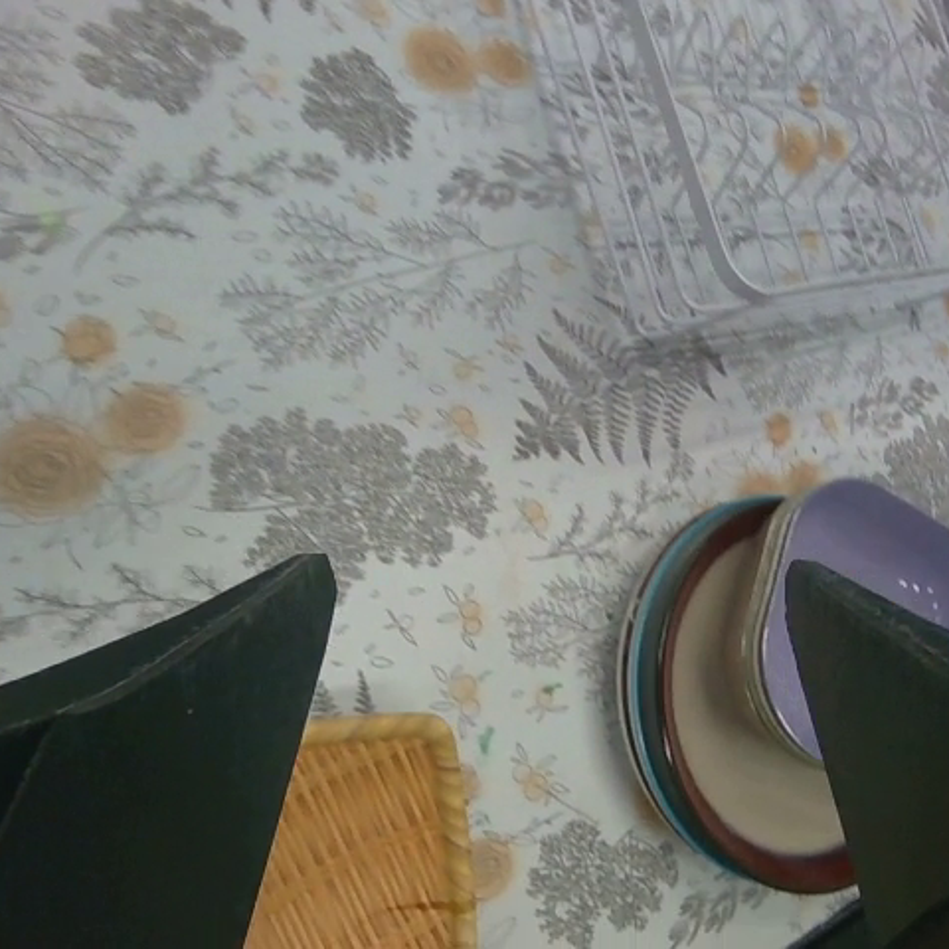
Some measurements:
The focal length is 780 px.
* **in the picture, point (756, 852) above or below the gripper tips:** Below
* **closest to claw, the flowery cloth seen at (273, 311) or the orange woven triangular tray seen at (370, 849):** The orange woven triangular tray
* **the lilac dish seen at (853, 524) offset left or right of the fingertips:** Right by 16 centimeters
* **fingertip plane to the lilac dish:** 17 centimeters
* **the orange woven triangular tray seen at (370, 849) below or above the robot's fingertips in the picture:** Below
